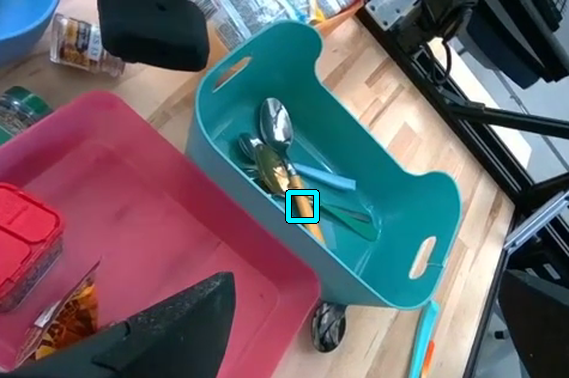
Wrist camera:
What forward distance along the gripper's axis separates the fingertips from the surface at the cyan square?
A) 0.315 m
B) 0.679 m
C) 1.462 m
A
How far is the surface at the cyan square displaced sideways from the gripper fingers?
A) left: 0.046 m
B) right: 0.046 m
A
